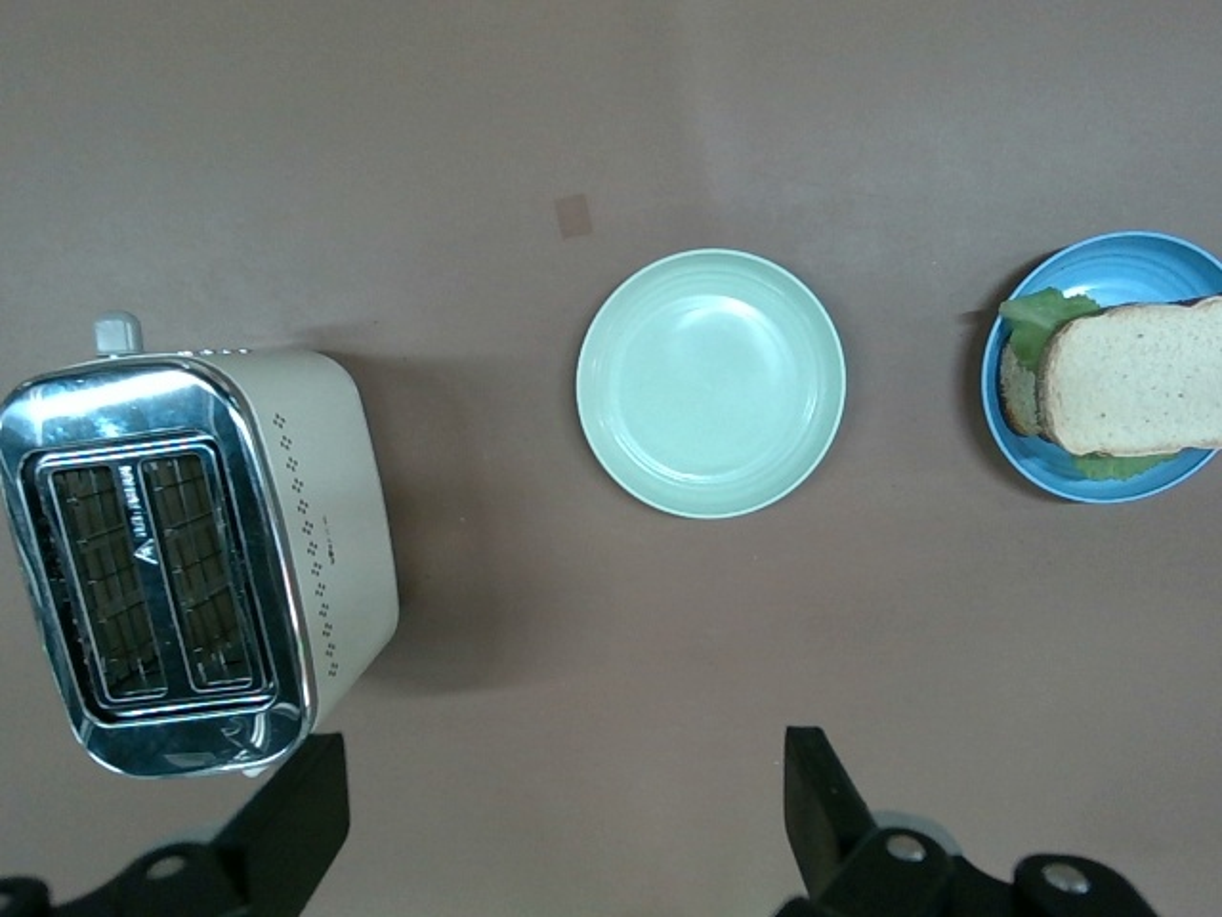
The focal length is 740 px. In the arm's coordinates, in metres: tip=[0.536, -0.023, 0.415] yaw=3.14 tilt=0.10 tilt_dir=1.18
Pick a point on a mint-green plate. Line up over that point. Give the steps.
Mint-green plate: pixel (711, 367)
Where the gripper would land: (624, 449)
Offset right in the picture ≈ 0.066 m
Offset up in the picture ≈ 0.060 m
Picture right, in the arm's axes = (cos(yaw), sin(yaw)) = (cos(3.14), sin(3.14)) = (-1.000, 0.002)
Picture up, in the arm's axes = (-sin(yaw), cos(yaw)) = (-0.002, -1.000)
Move = offset right · picture right + offset up · picture up = 0.066 · (-1.000, 0.002) + 0.060 · (-0.002, -1.000) = (-0.066, -0.060) m
Target = tip + move = (0.536, -0.023) + (-0.066, -0.060) = (0.470, -0.083) m
Distance to move = √((-0.066)² + (-0.060)²) = 0.089 m
Already lined up (within 0.02 m)? 0.089 ≥ 0.02, so no
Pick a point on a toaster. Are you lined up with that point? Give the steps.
Toaster: pixel (193, 491)
Where the gripper would land: (624, 449)
Offset right in the picture ≈ -0.248 m
Offset up in the picture ≈ 0.003 m
Picture right, in the arm's axes = (cos(yaw), sin(yaw)) = (cos(3.14), sin(3.14)) = (-1.000, 0.002)
Picture up, in the arm's axes = (-sin(yaw), cos(yaw)) = (-0.002, -1.000)
Move = offset right · picture right + offset up · picture up = -0.248 · (-1.000, 0.002) + 0.003 · (-0.002, -1.000) = (0.248, -0.003) m
Target = tip + move = (0.536, -0.023) + (0.248, -0.003) = (0.784, -0.026) m
Distance to move = √(0.248² + (-0.003)²) = 0.248 m
Lined up (within 0.02 m)? 0.248 ≥ 0.02, so no
